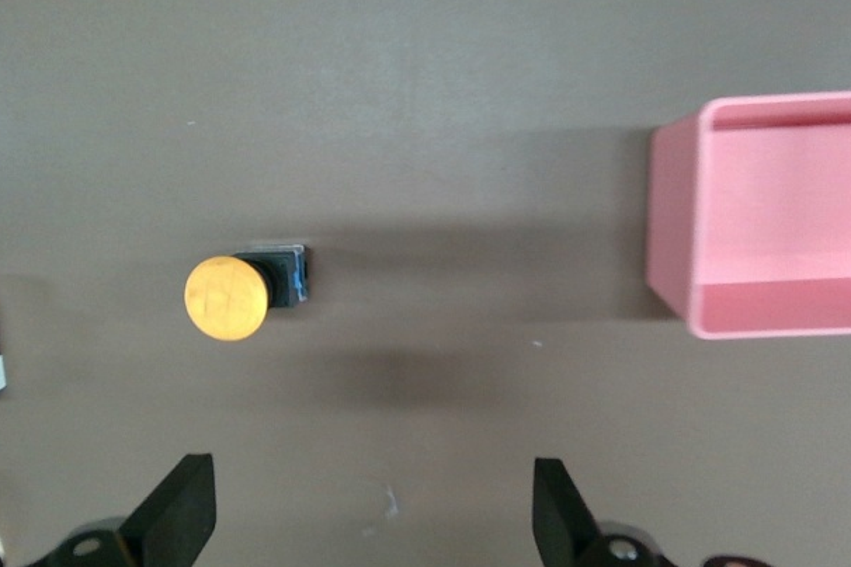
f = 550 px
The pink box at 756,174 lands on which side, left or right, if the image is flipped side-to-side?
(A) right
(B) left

(B)

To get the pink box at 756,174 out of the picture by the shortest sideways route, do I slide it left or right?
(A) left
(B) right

(B)

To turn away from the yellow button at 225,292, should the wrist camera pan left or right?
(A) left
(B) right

(B)

